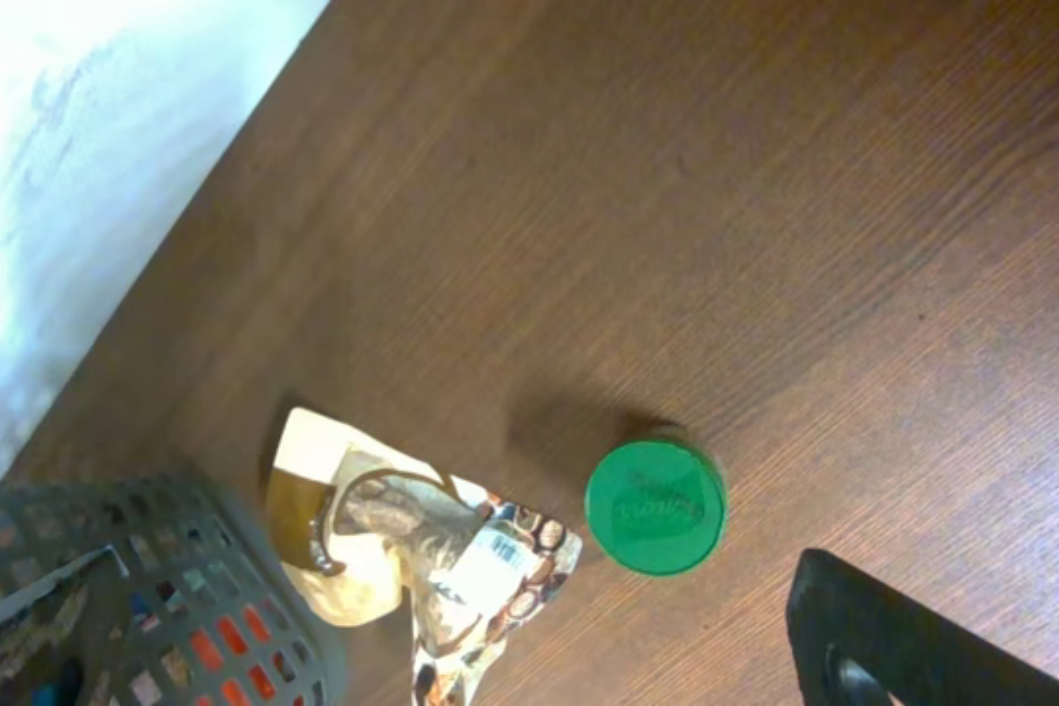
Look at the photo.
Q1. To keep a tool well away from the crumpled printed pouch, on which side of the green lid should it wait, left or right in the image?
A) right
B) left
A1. A) right

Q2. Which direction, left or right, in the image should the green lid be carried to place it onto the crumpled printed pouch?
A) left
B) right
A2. A) left

